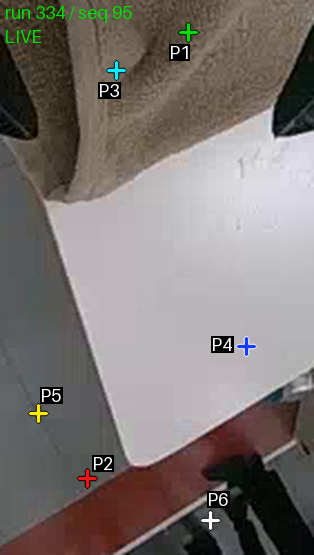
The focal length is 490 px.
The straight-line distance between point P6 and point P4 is three thousand one hundred sixty-one millimetres.
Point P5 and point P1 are one thousand five hundred sixty-five millimetres apart.
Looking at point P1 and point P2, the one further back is point P2.
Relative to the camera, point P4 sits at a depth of four hundred seventy-two millimetres.
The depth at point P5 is one thousand six hundred thirty-nine millimetres.
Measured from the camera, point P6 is three thousand one hundred seventy-eight millimetres away.
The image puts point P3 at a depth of two hundred fifty-two millimetres.
